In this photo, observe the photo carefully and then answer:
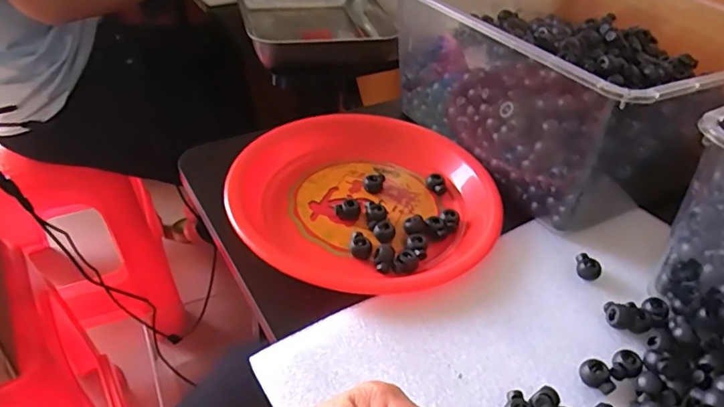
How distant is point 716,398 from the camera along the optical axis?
11.89 inches

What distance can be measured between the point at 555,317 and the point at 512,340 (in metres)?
0.045

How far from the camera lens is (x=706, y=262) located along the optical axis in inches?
13.56

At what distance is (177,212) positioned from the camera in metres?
1.453

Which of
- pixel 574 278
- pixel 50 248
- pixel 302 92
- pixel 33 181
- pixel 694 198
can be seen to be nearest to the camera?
pixel 694 198

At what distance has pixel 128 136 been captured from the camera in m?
1.127

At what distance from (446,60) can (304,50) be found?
0.192m

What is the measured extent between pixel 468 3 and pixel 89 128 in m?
0.771

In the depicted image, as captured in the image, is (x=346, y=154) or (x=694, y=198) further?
(x=346, y=154)

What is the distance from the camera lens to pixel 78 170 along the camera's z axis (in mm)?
887

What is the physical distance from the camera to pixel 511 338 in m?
0.354

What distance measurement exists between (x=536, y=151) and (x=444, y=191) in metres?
0.091

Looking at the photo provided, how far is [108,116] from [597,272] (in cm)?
96.5

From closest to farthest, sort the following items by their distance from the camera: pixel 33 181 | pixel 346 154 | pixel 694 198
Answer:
pixel 694 198
pixel 346 154
pixel 33 181

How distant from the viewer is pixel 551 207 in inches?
17.06

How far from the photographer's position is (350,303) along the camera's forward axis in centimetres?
36.7

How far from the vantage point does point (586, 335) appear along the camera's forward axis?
0.363 meters

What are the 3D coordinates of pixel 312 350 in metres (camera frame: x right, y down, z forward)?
(-0.032, 0.095, 0.333)

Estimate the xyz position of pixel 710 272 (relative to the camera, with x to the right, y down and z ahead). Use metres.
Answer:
(0.234, 0.047, 0.346)

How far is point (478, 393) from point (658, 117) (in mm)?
293

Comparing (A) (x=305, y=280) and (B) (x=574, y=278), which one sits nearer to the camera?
(A) (x=305, y=280)

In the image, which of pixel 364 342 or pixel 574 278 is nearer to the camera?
pixel 364 342

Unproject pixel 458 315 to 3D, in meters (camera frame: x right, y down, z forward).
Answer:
(0.067, 0.079, 0.361)
